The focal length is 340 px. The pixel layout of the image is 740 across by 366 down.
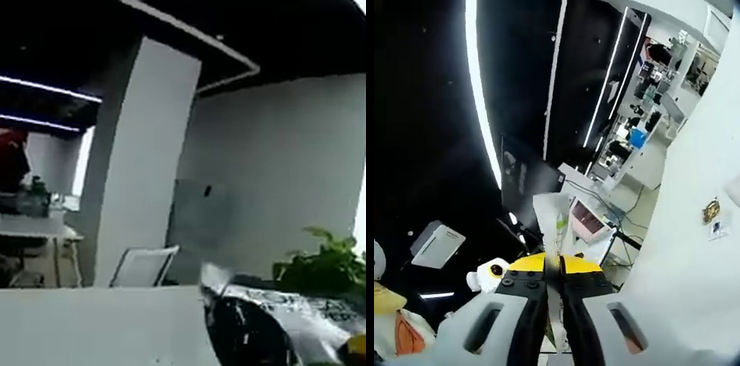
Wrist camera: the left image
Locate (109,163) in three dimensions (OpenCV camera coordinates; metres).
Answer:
(-0.656, -0.185, 2.949)

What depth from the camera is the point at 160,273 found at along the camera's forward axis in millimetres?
1625

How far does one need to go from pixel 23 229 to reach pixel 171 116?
5.640 feet

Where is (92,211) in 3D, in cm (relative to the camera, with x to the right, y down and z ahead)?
(-86.3, 23.3, 308.9)

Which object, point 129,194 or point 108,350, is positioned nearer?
point 108,350

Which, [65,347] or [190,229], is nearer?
[65,347]

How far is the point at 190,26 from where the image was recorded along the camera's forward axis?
2963 millimetres

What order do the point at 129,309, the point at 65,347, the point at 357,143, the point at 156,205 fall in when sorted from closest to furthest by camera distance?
1. the point at 65,347
2. the point at 129,309
3. the point at 357,143
4. the point at 156,205

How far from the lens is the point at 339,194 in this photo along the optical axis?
258.5cm

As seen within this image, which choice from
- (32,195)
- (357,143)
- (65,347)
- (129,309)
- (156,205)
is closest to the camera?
(65,347)

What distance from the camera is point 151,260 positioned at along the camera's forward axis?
4.778ft

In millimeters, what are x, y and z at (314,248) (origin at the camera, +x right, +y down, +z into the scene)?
(1123, 547, 2663)

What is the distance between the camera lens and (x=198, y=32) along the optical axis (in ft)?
9.882

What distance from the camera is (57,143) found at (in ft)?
20.961

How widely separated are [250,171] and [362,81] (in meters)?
1.452

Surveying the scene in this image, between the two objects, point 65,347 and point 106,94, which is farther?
point 106,94

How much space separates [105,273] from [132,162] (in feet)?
3.374

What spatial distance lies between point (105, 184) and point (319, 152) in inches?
76.06

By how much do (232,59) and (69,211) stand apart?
3.674m

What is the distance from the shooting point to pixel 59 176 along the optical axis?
20.862ft

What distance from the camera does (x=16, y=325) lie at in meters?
0.728

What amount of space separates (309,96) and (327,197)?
1084 millimetres

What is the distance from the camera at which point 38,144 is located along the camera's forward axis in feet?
20.169
